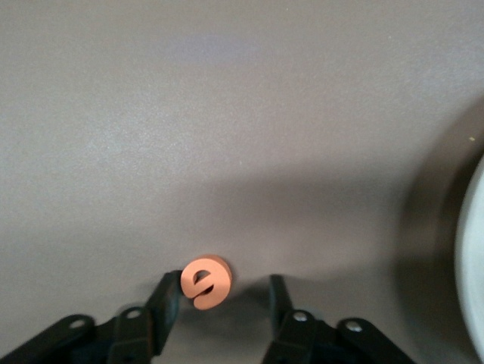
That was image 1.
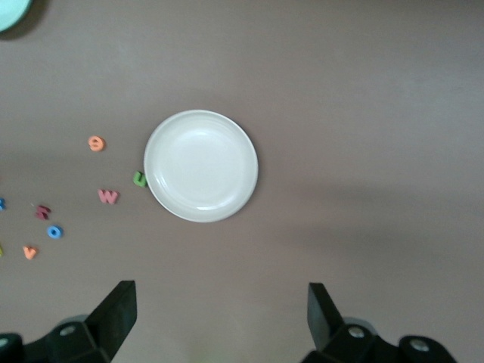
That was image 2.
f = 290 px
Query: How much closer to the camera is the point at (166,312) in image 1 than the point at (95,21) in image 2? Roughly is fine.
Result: 35 centimeters
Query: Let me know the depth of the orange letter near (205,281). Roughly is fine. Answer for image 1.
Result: 15 centimeters
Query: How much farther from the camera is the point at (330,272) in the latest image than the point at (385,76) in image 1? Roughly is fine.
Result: 43 centimeters
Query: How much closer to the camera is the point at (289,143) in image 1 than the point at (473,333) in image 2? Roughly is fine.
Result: 44 centimeters
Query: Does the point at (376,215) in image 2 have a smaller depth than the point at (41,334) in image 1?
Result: no
